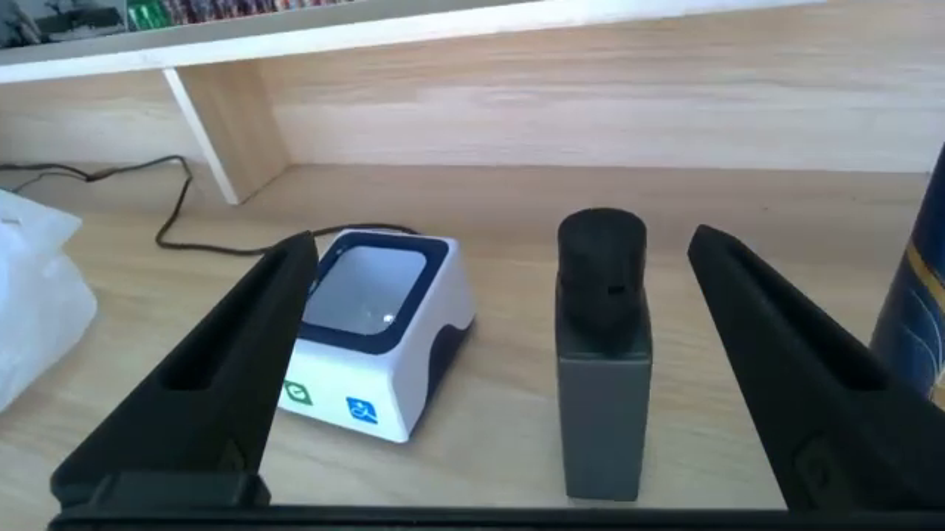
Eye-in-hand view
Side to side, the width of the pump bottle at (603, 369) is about 1.2 inches.
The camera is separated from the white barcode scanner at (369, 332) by 10.6 inches.
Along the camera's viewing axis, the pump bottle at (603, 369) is 6.5 inches out.
